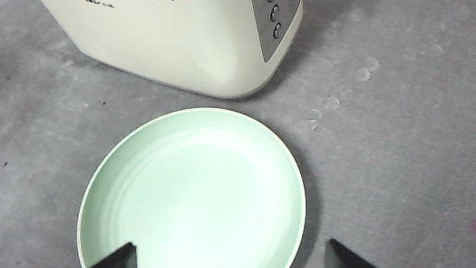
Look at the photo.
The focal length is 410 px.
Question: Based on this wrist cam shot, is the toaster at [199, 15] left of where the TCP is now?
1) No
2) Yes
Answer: 2)

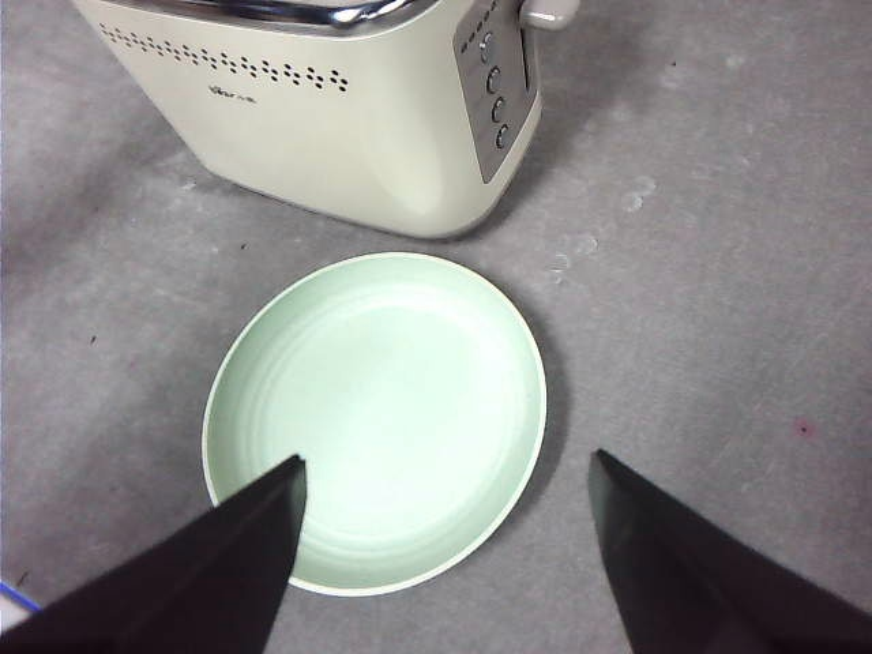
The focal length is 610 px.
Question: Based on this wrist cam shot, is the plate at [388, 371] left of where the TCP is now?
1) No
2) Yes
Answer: 2)

